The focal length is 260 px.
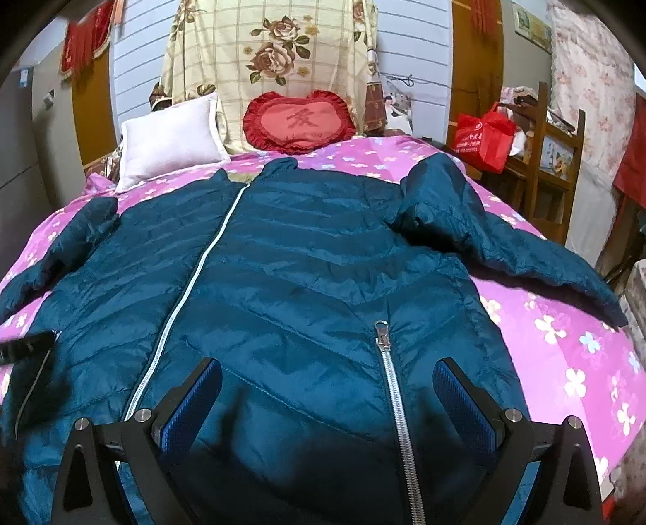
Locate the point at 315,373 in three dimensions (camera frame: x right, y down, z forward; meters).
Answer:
(-0.005, 0.070, 0.150)

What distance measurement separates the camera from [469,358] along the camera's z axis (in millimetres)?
154

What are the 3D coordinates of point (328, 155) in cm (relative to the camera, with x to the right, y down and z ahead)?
(1.8, -33.6, 75.2)

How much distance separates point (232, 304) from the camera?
0.20m

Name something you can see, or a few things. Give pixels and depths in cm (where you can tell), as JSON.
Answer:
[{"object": "large teal quilted jacket", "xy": [305, 284], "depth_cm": 21.8}, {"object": "red heart cushion", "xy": [299, 121], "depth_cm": 95.0}, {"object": "white pillow", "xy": [169, 139], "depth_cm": 73.5}, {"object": "pink flowered bedspread", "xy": [570, 350]}, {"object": "red bag", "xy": [483, 135], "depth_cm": 88.9}]

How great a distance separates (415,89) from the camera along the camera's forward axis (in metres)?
1.02

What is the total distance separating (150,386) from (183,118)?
1.01 meters

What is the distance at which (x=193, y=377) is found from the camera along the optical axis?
3.43 inches

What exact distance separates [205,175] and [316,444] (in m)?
0.73

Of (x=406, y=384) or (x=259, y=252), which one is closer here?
(x=406, y=384)

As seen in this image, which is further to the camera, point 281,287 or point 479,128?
point 479,128

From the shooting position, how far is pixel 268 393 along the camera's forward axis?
136mm

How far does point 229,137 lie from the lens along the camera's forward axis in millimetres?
949

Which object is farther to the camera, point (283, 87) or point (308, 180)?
point (283, 87)

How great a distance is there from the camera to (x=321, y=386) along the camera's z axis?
143 mm

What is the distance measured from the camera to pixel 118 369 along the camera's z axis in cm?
13.5

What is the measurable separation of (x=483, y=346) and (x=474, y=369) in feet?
0.09

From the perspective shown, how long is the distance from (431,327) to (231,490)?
176 mm
